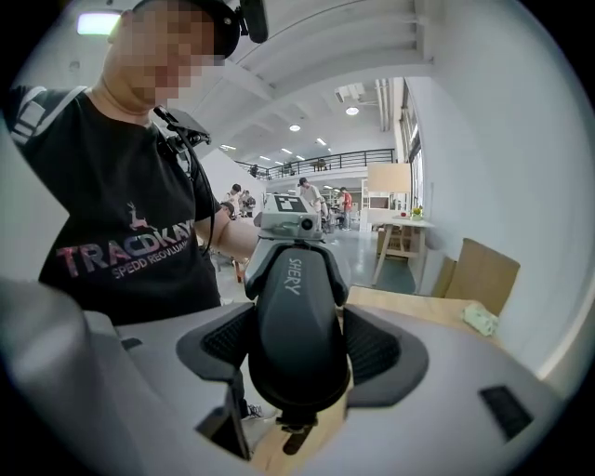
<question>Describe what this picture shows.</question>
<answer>A fisheye view shows a person in a dark printed T-shirt beside a black and grey gripper device, with a bright, white-walled workspace and several people in the background.</answer>
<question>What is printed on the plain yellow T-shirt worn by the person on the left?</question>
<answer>The T-shirt is black rather than plain yellow, and it has a deer graphic and large lettering on it.</answer>
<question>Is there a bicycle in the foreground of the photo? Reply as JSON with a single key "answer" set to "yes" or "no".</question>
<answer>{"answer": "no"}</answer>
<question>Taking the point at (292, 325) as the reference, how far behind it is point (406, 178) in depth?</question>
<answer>2220mm</answer>
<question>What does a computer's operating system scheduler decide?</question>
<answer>It decides which process or thread runs on the processor and when.</answer>
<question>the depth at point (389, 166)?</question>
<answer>2454mm</answer>
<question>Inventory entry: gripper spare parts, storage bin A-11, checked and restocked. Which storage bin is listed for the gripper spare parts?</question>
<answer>The gripper spare parts are listed in storage bin A-11.</answer>
